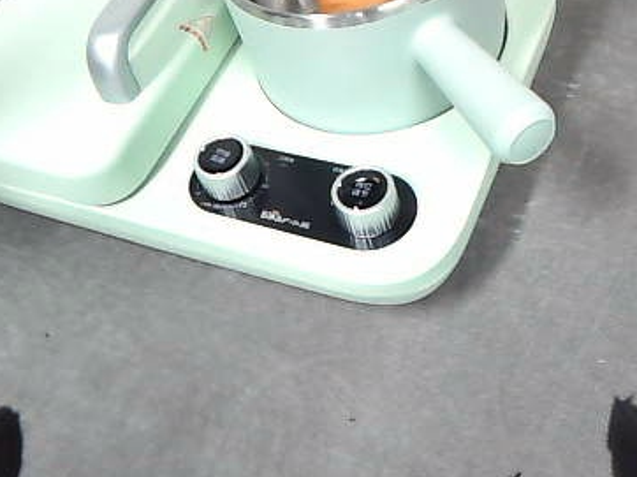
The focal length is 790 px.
The nearer to the camera, of point column 347, row 433 and point column 20, row 36, is point column 347, row 433.
Relative to the camera, point column 507, row 185 sits at a depth of 47.4cm.
The distance from the camera to point column 440, row 423 is 40.0cm.
Measured point to point, point column 437, row 238 and point column 440, row 423 are 9.3cm apart.
Comparing how far point column 437, row 238 and point column 180, row 259 are from the camera, the farther is point column 180, row 259.
